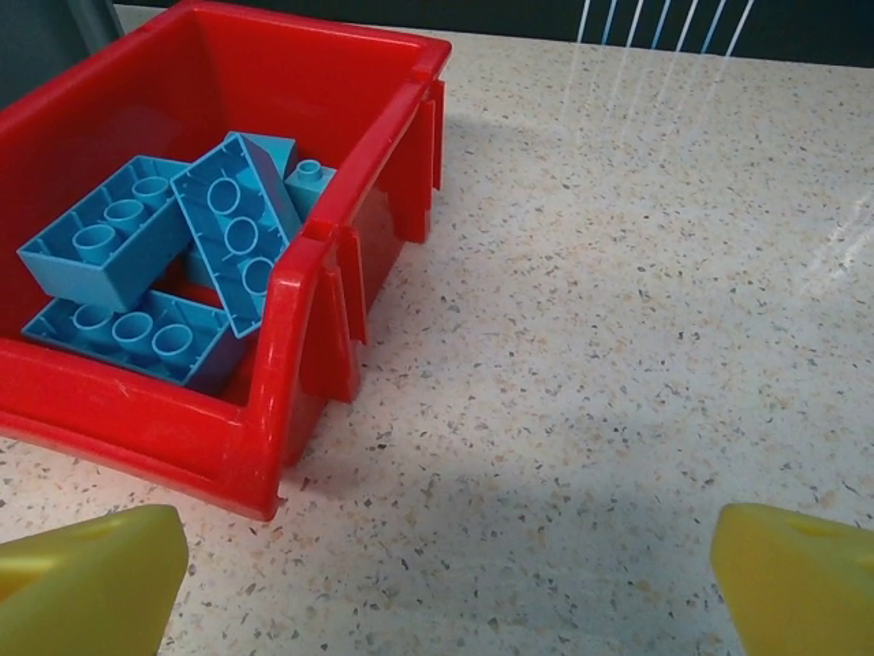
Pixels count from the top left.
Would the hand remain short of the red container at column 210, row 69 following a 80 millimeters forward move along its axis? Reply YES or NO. YES
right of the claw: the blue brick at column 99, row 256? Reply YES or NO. NO
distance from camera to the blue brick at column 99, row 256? 173 millimeters
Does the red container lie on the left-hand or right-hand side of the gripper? left
